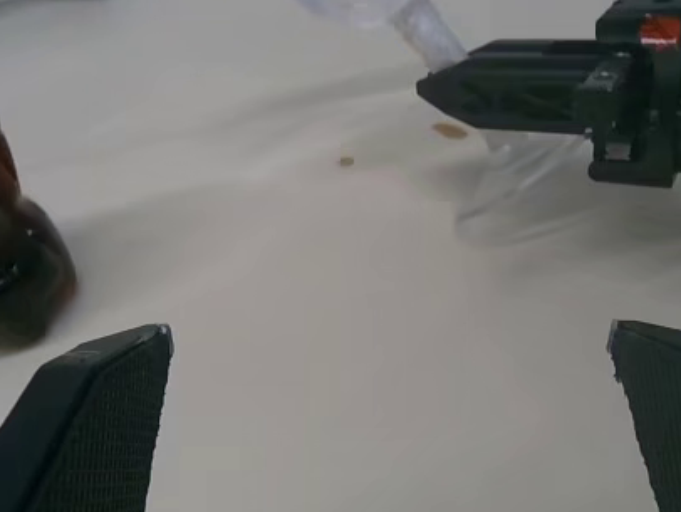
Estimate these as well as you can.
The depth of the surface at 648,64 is 21.3 centimetres.
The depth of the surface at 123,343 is 8.9 centimetres.
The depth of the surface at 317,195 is 31.8 centimetres.
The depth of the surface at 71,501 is 6.5 centimetres.
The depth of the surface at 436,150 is 33.8 centimetres.
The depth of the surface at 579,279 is 25.9 centimetres.
